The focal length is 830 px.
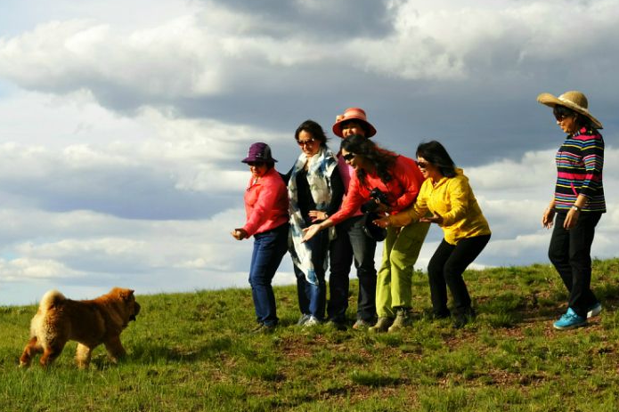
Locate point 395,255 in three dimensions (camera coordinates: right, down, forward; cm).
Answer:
(125, 72, 1211)

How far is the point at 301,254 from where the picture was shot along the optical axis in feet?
41.8

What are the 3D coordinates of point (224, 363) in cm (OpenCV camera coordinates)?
(-116, 216, 1151)

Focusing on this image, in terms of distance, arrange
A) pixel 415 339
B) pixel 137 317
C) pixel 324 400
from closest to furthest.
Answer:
pixel 324 400
pixel 415 339
pixel 137 317

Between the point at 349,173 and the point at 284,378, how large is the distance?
3331 millimetres

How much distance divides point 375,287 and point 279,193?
2.07 metres

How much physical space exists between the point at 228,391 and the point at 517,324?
486cm

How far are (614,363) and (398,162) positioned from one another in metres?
3.98

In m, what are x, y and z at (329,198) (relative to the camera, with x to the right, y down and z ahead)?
(0.31, -0.11, 12.46)

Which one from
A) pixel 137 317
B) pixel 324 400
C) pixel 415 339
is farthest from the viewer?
pixel 137 317

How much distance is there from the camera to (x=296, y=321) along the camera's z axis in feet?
45.3

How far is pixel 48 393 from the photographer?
33.9 feet

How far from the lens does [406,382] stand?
34.5 ft

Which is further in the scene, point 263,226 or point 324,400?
point 263,226

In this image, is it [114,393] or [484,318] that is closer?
[114,393]

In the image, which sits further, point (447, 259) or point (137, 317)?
point (137, 317)

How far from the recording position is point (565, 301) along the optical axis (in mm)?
13754

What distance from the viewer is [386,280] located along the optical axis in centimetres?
1243

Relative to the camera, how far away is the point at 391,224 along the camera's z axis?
11.9 metres

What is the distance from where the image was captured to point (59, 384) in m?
10.6

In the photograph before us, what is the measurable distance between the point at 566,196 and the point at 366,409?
4.29 m

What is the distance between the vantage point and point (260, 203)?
41.3 ft

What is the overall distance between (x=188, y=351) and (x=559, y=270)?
558 centimetres
